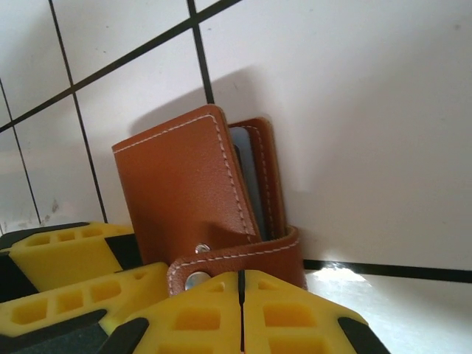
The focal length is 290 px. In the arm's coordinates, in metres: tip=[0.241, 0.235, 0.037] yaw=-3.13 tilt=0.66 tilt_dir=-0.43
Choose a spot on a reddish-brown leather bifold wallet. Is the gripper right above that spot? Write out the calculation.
Reddish-brown leather bifold wallet: pixel (190, 208)
Going straight down, the gripper lands at: (280, 256)
Offset right in the picture ≈ -0.029 m
Offset up in the picture ≈ 0.020 m
Picture right, in the arm's axes = (cos(yaw), sin(yaw)) = (cos(-3.13), sin(-3.13)) = (-1.000, -0.012)
Picture up, in the arm's axes = (-sin(yaw), cos(yaw)) = (0.012, -1.000)
Move = offset right × picture right + offset up × picture up = -0.029 × (-1.000, -0.012) + 0.020 × (0.012, -1.000) = (0.029, -0.020) m
Goal = tip + move = (0.241, 0.235) + (0.029, -0.020) = (0.270, 0.215) m
Length of the move = √(0.029² + (-0.020)²) = 0.035 m
Lined up (within 0.02 m)? 0.035 ≥ 0.02, so no
